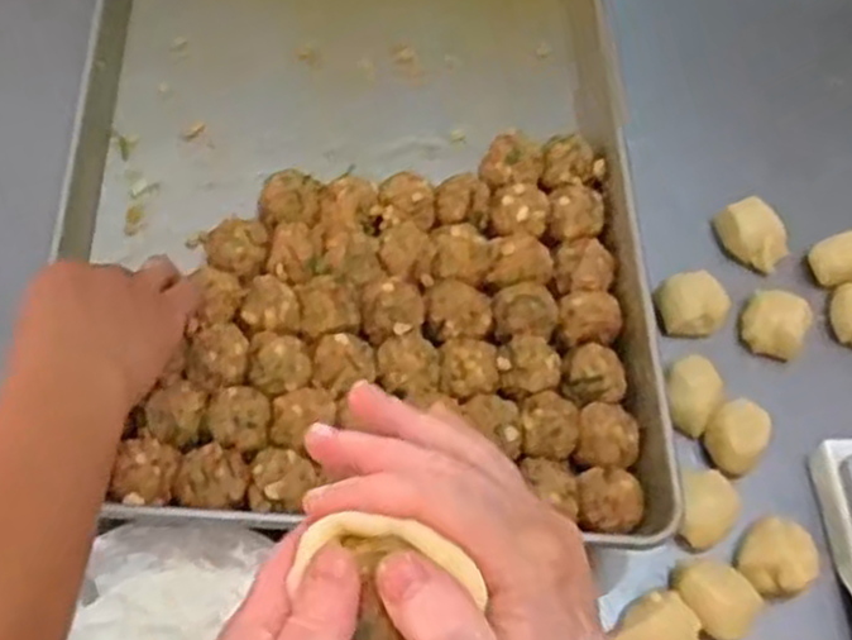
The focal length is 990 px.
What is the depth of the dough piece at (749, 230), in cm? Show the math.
Opposite edges: (725, 206), (780, 261)
Actual size ~ 5.9 cm
Size in the image = sqrt((780 - 725)**2 + (261 - 206)**2) = 78 px
Depth = focal length * actual size / size in the image = 990 * 5.9 / 78 = 74.9 cm
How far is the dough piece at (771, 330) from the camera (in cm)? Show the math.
Opposite edges: (738, 322), (813, 322)
Actual size ~ 5.4 cm
Size in the image = 813 - 738 = 75 px
Depth = focal length * actual size / size in the image = 990 * 5.4 / 75 = 71.3 cm
